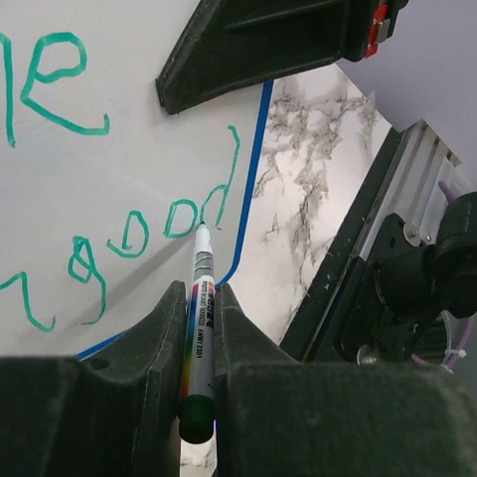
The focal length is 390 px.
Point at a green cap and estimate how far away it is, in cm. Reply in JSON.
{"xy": [195, 407], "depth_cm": 9.3}
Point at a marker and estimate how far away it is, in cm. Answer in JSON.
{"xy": [198, 377], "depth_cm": 10.1}
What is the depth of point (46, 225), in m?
0.153
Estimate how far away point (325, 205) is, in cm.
41.0
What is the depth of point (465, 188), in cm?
57.8
